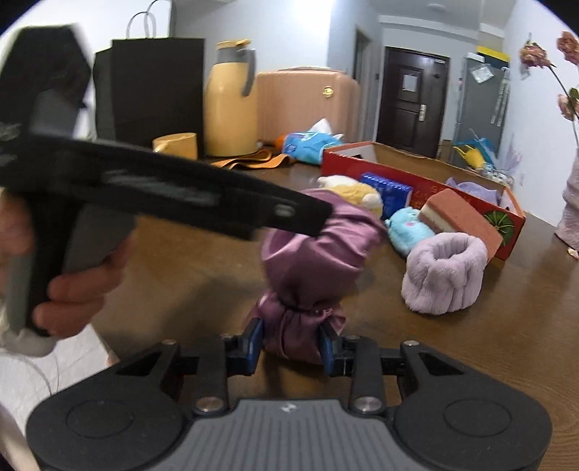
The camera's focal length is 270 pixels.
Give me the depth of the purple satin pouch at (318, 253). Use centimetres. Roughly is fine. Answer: 12 centimetres
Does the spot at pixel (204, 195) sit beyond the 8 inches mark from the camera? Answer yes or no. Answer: No
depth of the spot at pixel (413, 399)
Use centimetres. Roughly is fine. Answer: 5 centimetres
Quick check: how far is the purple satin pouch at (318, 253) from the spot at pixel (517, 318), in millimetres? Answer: 248 millimetres
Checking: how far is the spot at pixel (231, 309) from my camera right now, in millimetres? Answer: 209 millimetres
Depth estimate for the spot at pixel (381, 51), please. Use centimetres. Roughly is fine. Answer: 344 centimetres
